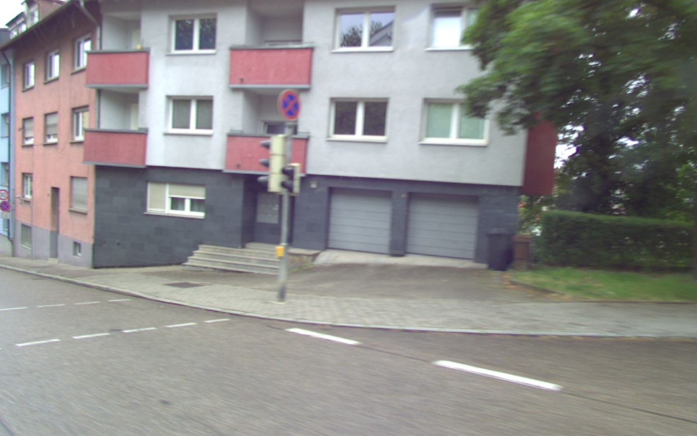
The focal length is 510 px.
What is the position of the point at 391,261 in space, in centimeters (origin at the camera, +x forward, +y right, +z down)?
(1498, 127, 126)

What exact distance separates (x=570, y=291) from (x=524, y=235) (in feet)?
10.8

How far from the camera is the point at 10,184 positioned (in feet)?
91.8

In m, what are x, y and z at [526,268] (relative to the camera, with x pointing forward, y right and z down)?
(13.25, 4.65, 1.28)

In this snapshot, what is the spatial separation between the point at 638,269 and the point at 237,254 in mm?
11879

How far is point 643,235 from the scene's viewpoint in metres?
13.4

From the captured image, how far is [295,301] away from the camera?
1050cm

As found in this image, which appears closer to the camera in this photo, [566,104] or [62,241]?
[566,104]

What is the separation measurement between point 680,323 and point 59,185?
2315 cm

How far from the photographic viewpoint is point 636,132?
851 inches

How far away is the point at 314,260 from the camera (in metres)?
15.7

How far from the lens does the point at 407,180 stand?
1542 centimetres

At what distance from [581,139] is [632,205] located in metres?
4.15

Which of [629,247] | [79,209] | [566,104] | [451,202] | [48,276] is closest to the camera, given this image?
[566,104]

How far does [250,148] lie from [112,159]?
5534 millimetres

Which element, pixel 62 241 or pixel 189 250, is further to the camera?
pixel 62 241

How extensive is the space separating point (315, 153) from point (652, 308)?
10074 millimetres

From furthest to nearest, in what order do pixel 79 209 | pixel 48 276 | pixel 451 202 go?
pixel 79 209 → pixel 48 276 → pixel 451 202

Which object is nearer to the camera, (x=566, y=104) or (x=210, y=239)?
(x=566, y=104)

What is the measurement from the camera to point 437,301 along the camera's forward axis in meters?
10.0

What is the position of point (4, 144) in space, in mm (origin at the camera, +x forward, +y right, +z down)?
(29180, -19758, -4074)

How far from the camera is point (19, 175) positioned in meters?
27.4

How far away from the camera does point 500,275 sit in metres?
13.0
